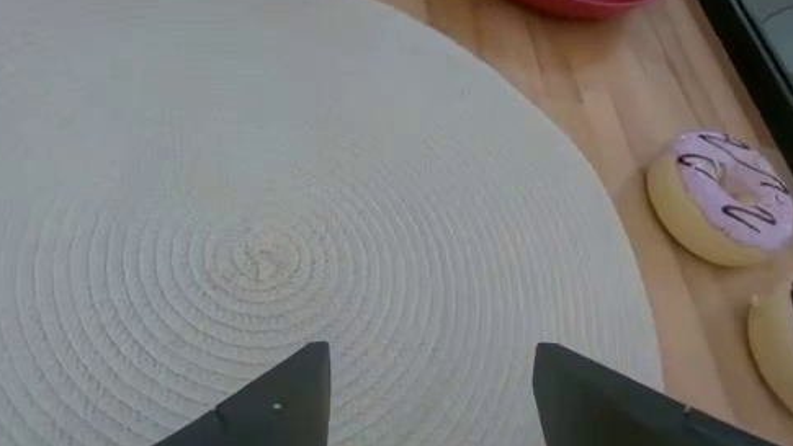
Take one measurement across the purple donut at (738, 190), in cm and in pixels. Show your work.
Real size ≈ 7.5 cm
Edge pixels: (693, 132), (780, 247)
Size in pixels = √((780 − 693)² + (247 − 132)²) = 144 px
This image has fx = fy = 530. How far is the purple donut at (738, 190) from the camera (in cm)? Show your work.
Depth = focal length × real size / size in pixels = 530 × 7.5 / 144 = 27.6 cm
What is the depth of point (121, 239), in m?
0.20
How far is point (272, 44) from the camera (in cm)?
27.0
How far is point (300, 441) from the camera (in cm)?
7.8
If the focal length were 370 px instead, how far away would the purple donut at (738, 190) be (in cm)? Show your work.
Depth = focal length × real size / size in pixels = 370 × 7.5 / 144 = 19.3 cm
